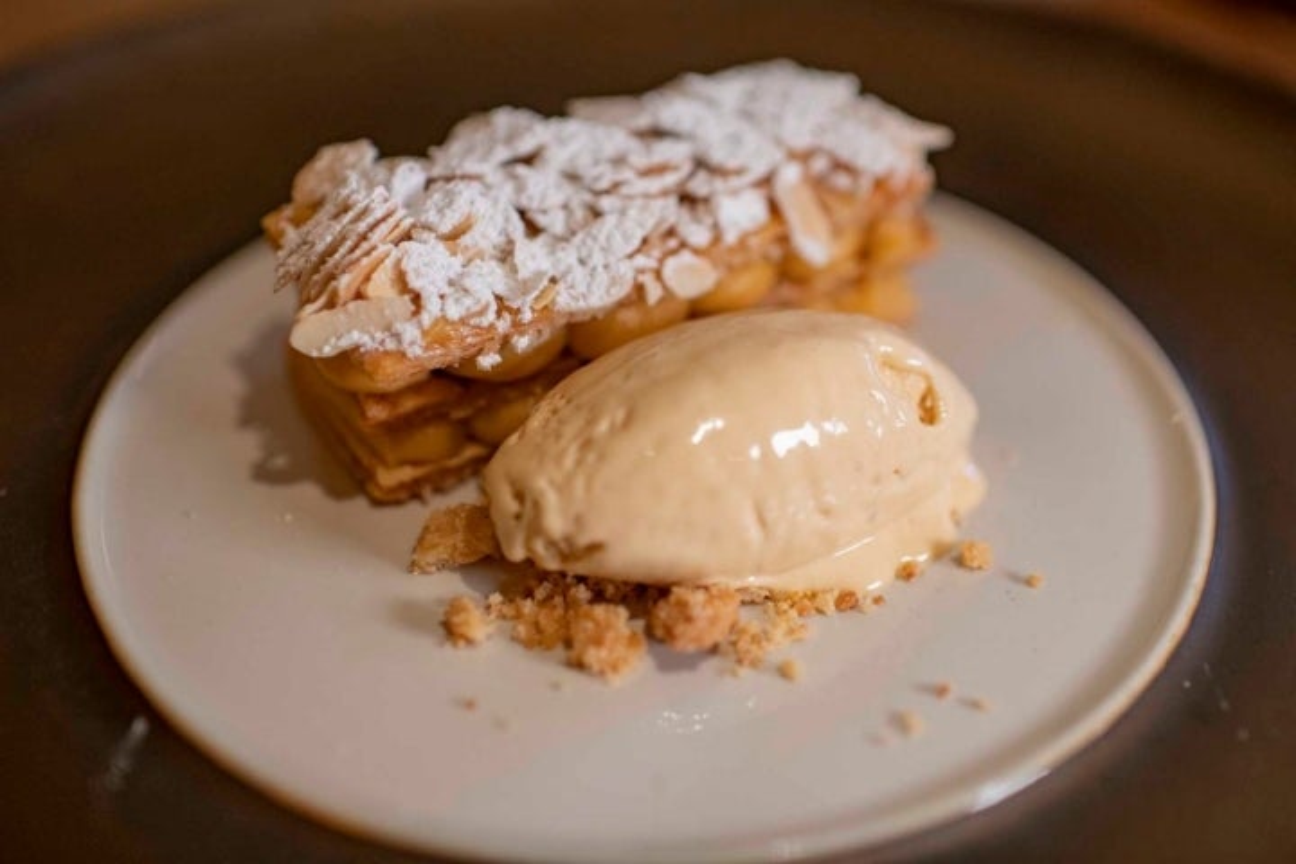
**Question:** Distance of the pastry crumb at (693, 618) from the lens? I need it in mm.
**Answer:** 306

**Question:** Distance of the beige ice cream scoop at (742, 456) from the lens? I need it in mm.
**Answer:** 315

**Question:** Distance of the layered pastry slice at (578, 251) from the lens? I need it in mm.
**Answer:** 336

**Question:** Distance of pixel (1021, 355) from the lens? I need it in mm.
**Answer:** 369

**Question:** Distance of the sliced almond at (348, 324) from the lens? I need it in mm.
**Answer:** 319

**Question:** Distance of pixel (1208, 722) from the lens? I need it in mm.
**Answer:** 299

